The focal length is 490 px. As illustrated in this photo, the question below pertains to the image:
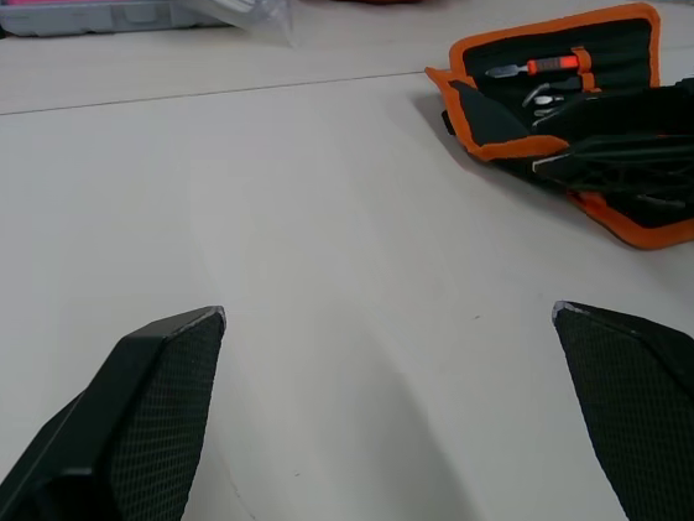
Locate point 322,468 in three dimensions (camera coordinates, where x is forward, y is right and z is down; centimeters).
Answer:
(14.6, -0.8, 6.3)

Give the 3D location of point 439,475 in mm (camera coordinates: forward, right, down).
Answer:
(146, 28, 65)

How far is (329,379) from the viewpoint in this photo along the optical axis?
16.8cm

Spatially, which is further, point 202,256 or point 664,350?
point 202,256

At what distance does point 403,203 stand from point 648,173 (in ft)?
0.391

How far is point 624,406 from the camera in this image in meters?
0.077

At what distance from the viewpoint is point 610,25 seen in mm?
334

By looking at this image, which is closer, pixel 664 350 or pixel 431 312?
pixel 664 350

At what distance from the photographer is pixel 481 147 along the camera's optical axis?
0.270m

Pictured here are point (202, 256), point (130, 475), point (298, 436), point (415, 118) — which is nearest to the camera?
point (130, 475)

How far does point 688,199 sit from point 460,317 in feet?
0.464

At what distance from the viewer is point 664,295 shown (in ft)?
0.682

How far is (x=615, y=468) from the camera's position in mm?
79

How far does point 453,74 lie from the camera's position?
0.325 meters

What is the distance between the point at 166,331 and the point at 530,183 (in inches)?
9.07

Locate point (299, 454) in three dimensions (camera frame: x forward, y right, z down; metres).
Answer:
(0.148, -0.014, 0.060)

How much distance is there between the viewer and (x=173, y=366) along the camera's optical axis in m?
0.075

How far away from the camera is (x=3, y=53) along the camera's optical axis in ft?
1.138

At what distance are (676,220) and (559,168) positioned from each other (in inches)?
2.50

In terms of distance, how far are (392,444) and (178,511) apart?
0.296 ft

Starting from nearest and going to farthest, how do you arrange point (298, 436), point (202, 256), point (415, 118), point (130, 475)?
point (130, 475), point (298, 436), point (202, 256), point (415, 118)

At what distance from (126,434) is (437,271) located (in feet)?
0.543
